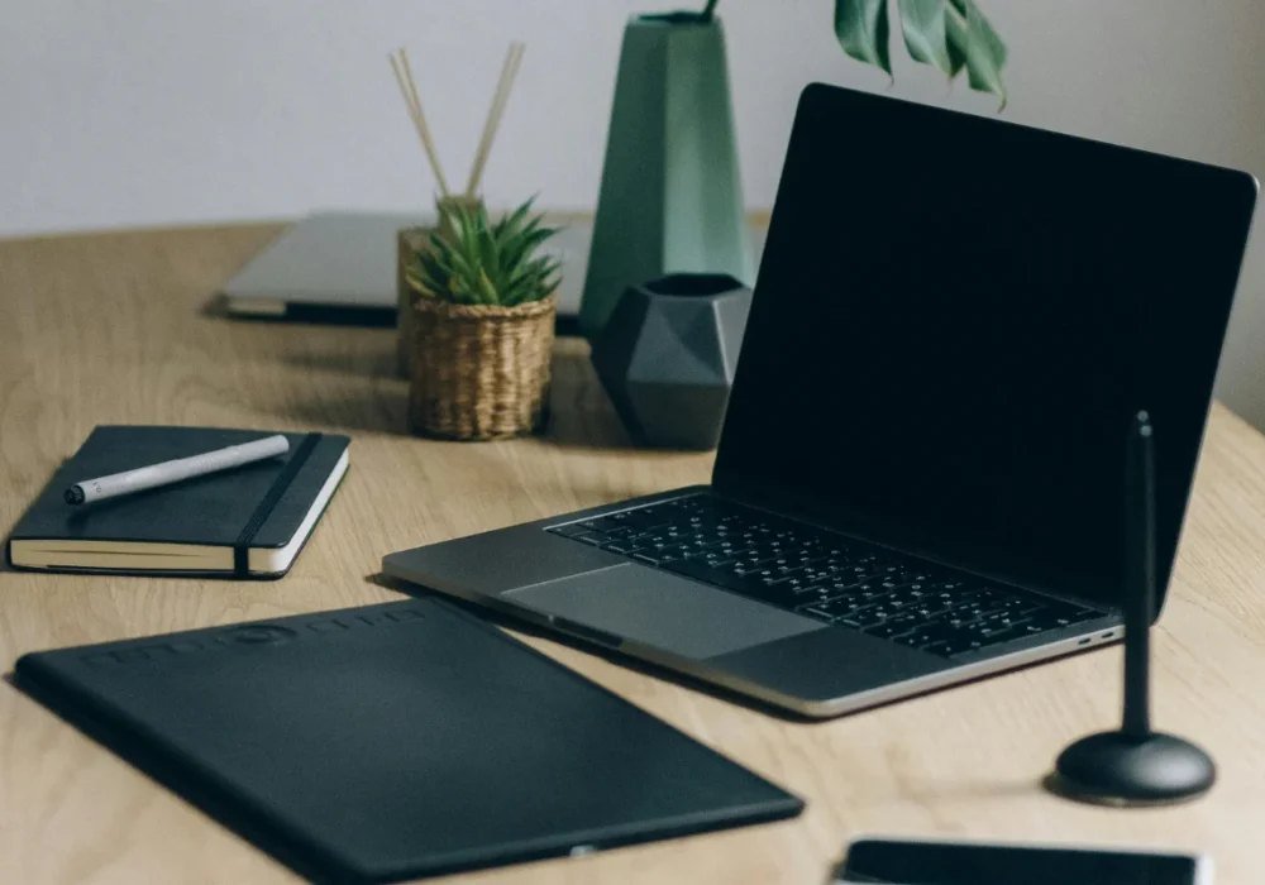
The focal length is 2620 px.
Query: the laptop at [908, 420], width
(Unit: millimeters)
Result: Probably around 245 mm.
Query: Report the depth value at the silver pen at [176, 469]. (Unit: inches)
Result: I'd estimate 50.9 in.
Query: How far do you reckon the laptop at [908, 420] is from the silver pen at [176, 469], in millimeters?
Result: approx 361 mm
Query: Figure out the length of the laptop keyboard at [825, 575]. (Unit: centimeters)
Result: 25.5 cm end to end.
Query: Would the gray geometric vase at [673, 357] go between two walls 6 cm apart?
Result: No.
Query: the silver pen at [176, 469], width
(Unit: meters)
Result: That'd be about 0.010 m.
